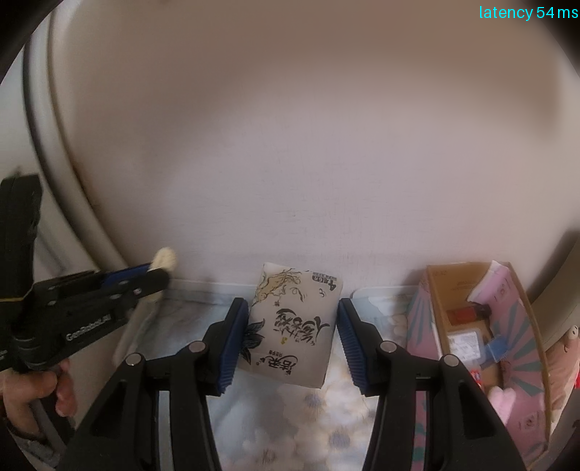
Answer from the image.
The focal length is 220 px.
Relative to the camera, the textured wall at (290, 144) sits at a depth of 0.221 metres.
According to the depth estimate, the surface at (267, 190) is 0.265 metres from the camera.
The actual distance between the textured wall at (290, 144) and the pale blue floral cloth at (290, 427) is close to 0.352 metres.
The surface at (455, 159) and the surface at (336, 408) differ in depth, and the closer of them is the surface at (455, 159).
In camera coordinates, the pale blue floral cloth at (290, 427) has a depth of 0.224 metres.
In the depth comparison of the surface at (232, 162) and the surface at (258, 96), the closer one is the surface at (258, 96).
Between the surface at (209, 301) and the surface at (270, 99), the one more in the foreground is the surface at (270, 99).
